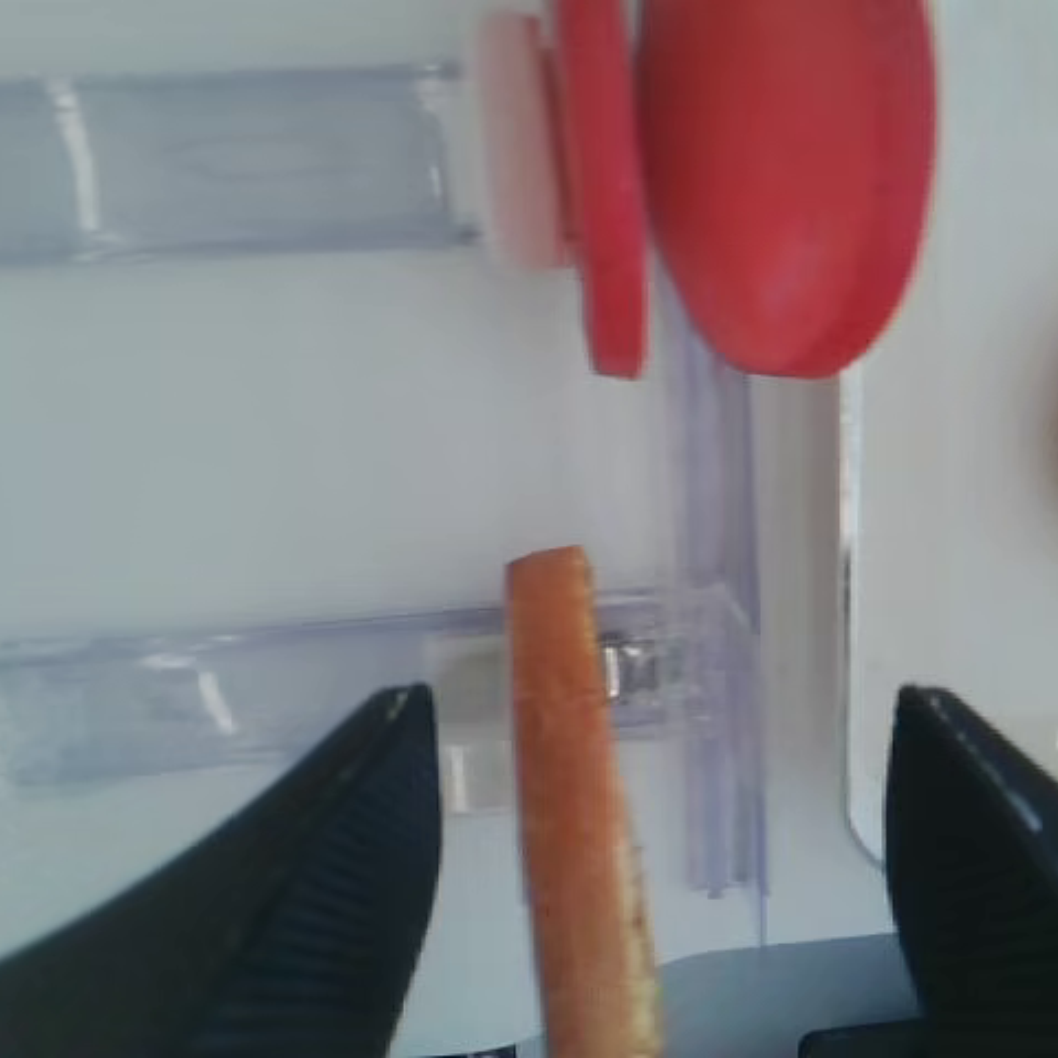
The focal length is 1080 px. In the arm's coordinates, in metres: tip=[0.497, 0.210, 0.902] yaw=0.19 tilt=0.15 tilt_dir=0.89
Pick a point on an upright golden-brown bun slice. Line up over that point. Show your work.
Upright golden-brown bun slice: at (578, 818)
Spot straight below the gripper: (594, 453)
Offset right in the picture ~ -0.009 m
Offset up in the picture ~ -0.030 m
Picture right, in the arm's axes = (cos(yaw), sin(yaw)) = (cos(0.19), sin(0.19)) = (0.982, 0.189)
Picture up, in the arm's axes = (-sin(yaw), cos(yaw)) = (-0.189, 0.982)
Move = offset right * picture right + offset up * picture up = -0.009 * (0.982, 0.189) + (-0.030) * (-0.189, 0.982) = (-0.003, -0.031) m
Target = tip + move = (0.497, 0.210) + (-0.003, -0.031) = (0.494, 0.179) m
Length of the move = sqrt((-0.003)**2 + (-0.031)**2) = 0.031 m
Lined up before the move (within 0.02 m)? 0.031 >= 0.02, so no
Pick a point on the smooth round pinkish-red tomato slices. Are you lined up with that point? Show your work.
Smooth round pinkish-red tomato slices: at (776, 179)
Spot straight below the gripper: (594, 453)
Offset right in the picture ~ 0.023 m
Offset up in the picture ~ 0.059 m
Picture right, in the arm's axes = (cos(yaw), sin(yaw)) = (cos(0.19), sin(0.19)) = (0.982, 0.189)
Picture up, in the arm's axes = (-sin(yaw), cos(yaw)) = (-0.189, 0.982)
Move = offset right * picture right + offset up * picture up = 0.023 * (0.982, 0.189) + 0.059 * (-0.189, 0.982) = (0.011, 0.062) m
Target = tip + move = (0.497, 0.210) + (0.011, 0.062) = (0.508, 0.272) m
Length of the move = sqrt(0.011**2 + 0.062**2) = 0.063 m
Lined up (within 0.02 m)? 0.063 >= 0.02, so no
